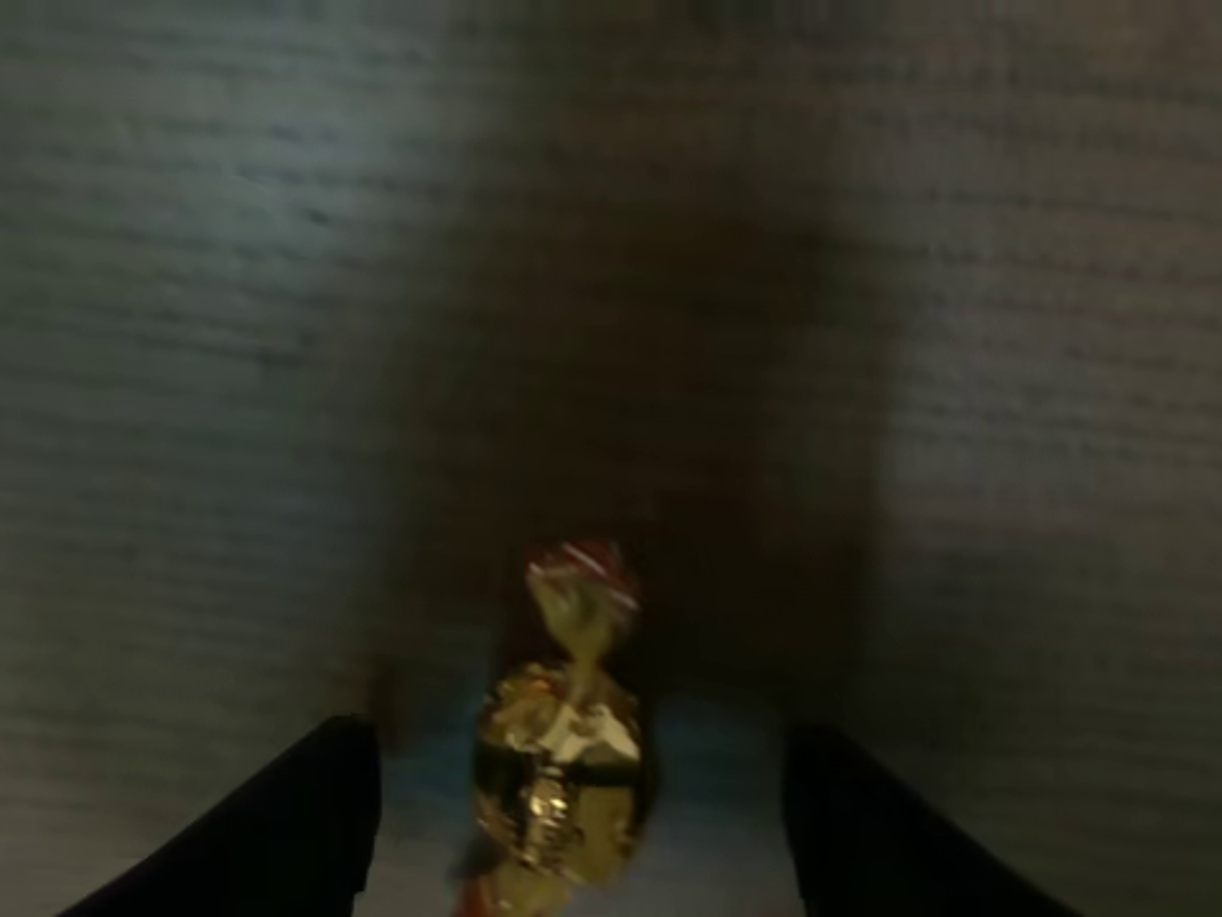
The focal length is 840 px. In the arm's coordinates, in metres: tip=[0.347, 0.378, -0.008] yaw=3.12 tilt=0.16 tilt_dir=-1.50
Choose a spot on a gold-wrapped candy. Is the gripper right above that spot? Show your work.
Gold-wrapped candy: pixel (556, 747)
Where the gripper would land: (593, 722)
Offset right in the image: about -0.003 m
Offset up in the image: about 0.009 m, after correcting for the viewing angle (in raw pixels, the point is below the landing spot)
Image right, in the arm's axes = (cos(yaw), sin(yaw)) = (cos(3.12), sin(3.12)) = (-1.000, 0.022)
Image up, in the arm's axes = (-sin(yaw), cos(yaw)) = (-0.022, -1.000)
Move = offset right * image right + offset up * image up = -0.003 * (-1.000, 0.022) + 0.009 * (-0.022, -1.000) = (0.003, -0.009) m
Goal = tip + move = (0.347, 0.378) + (0.003, -0.009) = (0.350, 0.369) m
Length of the move = sqrt(0.003^2 + (-0.009)^2) = 0.009 m
Lined up (within 0.02 m)? 0.009 < 0.02, so yes
